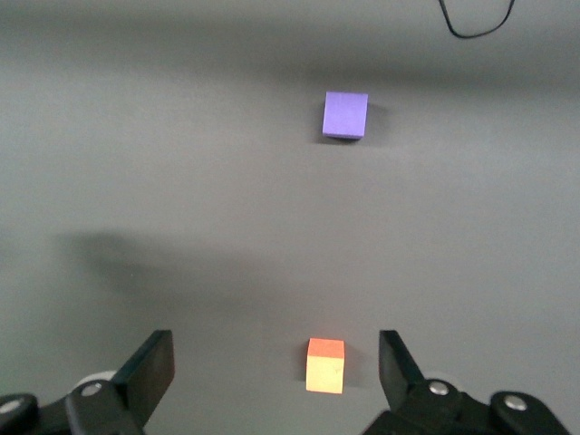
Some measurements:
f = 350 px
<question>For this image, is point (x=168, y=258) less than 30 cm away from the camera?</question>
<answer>No.</answer>
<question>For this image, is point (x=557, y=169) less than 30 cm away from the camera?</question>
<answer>No.</answer>
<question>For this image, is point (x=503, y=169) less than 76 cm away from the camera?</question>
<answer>Yes.</answer>
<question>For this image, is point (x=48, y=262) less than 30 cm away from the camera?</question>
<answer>No.</answer>
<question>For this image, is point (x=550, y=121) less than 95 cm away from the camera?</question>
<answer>Yes.</answer>
